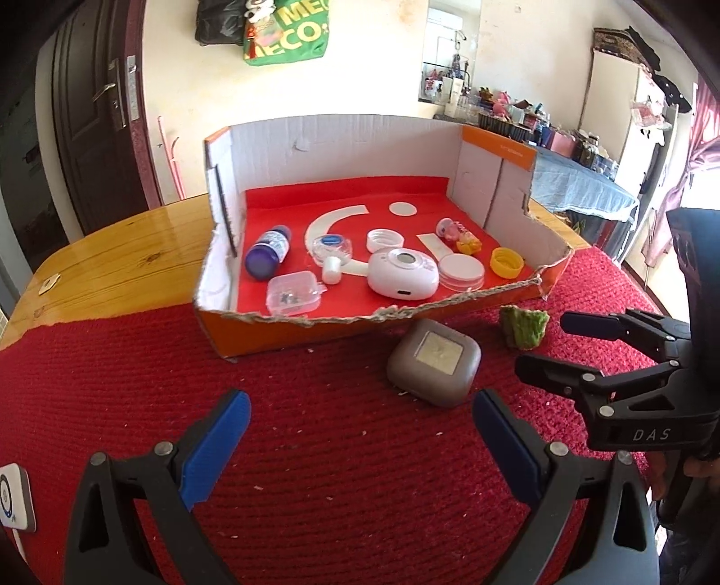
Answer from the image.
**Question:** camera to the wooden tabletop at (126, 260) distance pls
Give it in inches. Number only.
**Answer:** 9.6

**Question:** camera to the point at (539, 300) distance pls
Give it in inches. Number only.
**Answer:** 8.5

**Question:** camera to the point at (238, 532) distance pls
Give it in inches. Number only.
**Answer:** 3.7

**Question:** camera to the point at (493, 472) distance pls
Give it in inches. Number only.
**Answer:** 4.7

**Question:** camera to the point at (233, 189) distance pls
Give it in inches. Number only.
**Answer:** 9.7

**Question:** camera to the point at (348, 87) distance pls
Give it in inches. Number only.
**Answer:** 36.4

